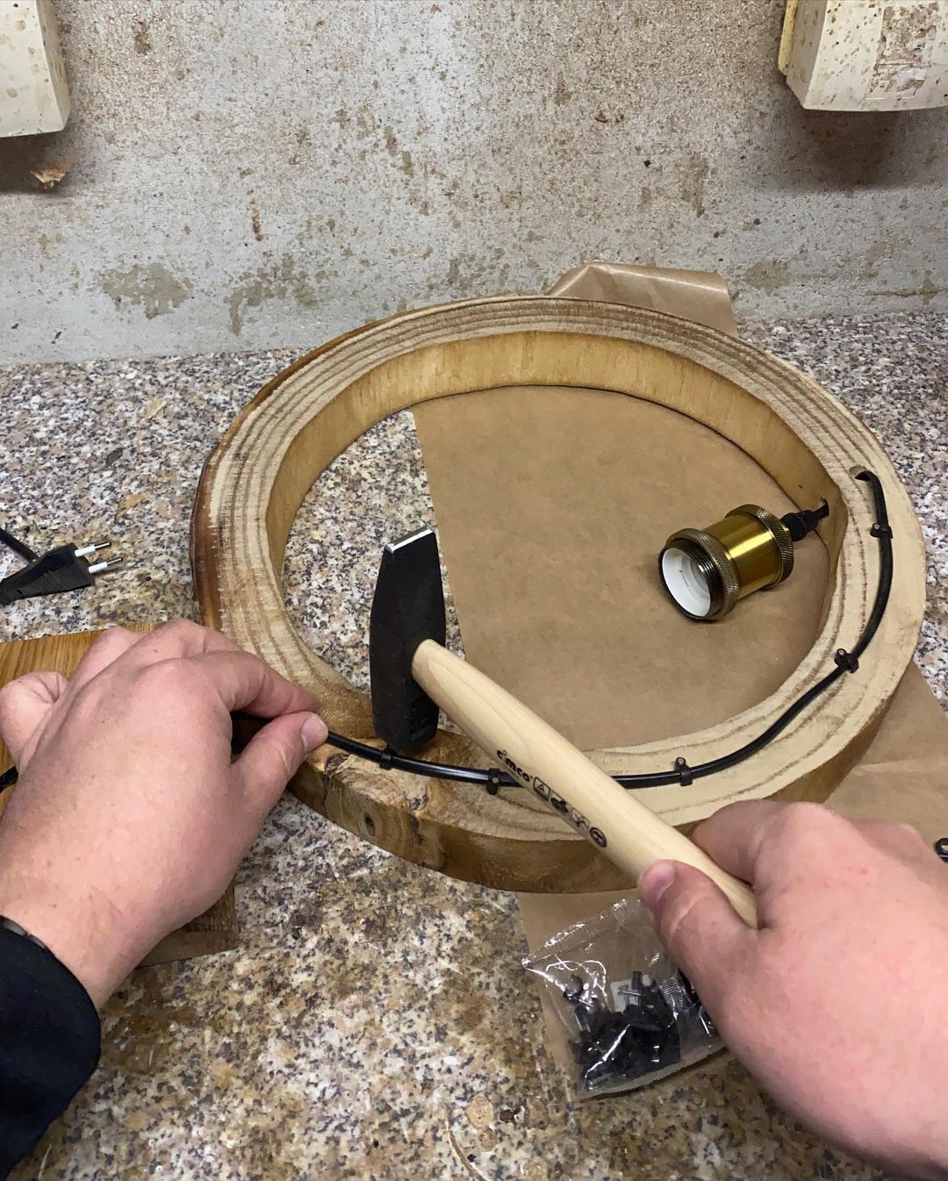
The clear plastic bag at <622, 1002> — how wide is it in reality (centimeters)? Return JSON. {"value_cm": 7.7}
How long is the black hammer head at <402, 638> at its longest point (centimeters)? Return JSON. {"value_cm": 9.7}
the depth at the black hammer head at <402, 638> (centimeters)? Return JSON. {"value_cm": 60.4}
